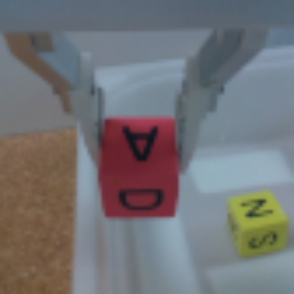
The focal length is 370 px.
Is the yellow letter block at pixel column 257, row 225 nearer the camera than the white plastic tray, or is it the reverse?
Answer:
the yellow letter block
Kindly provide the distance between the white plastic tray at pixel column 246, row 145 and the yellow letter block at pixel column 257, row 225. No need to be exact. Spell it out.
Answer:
one hundred thirty-seven millimetres
